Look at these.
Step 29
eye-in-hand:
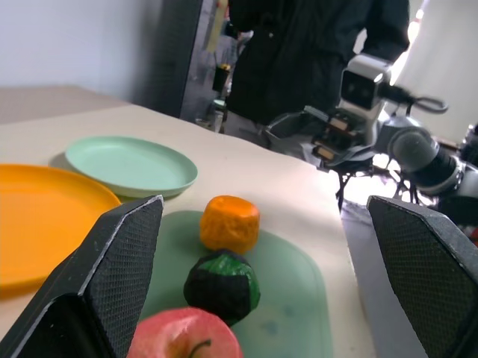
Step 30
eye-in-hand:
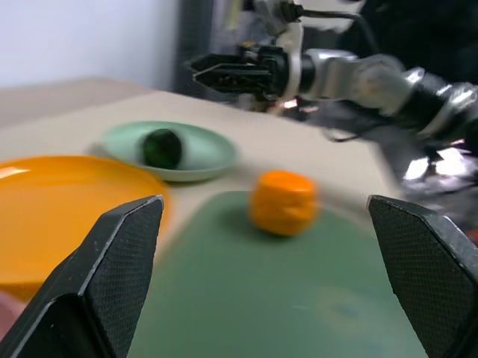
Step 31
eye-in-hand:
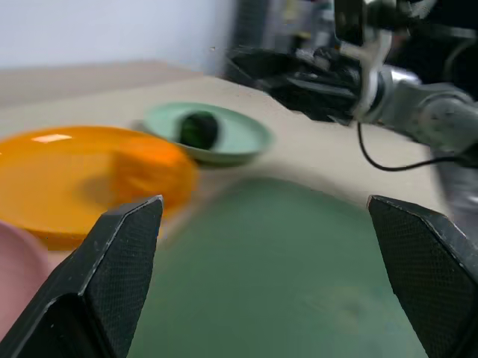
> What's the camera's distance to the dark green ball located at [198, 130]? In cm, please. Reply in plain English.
I'd estimate 38.3 cm.
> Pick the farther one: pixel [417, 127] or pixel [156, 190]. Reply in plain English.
Pixel [417, 127] is deeper.
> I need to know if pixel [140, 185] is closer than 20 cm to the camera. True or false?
false
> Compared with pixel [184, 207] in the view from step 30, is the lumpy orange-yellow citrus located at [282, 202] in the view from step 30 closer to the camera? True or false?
true
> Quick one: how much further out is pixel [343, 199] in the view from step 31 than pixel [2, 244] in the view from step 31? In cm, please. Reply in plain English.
Around 17.2 cm deeper.
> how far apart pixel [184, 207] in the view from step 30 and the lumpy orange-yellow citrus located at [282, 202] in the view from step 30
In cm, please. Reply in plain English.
11.0 cm or so.
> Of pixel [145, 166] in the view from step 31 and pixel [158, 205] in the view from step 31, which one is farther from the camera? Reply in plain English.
Pixel [145, 166] in the view from step 31 is more distant.
